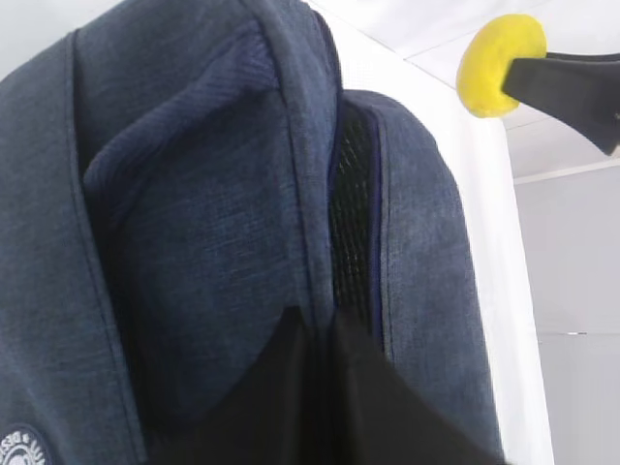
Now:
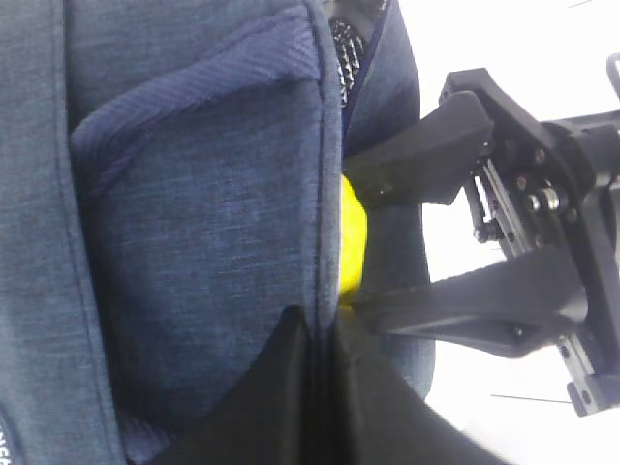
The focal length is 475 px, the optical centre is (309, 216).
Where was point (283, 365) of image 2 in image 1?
on the gripper
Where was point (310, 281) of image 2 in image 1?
moved
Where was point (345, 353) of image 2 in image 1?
on the gripper
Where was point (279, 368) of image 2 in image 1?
on the gripper
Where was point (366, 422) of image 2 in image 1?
on the gripper
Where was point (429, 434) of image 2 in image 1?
on the gripper
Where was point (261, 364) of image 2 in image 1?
on the gripper
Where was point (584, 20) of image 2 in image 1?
out of view
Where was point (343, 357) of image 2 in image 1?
on the gripper
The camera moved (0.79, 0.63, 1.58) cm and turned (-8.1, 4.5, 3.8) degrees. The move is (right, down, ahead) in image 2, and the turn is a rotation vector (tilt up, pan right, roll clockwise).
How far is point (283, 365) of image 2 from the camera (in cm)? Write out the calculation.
In image 1: it moves with the camera, so can't triangulate
Estimated depth ~ 8.8 cm
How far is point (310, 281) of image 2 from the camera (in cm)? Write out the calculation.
In image 1: it moved, so can't triangulate
Estimated depth ~ 11.2 cm
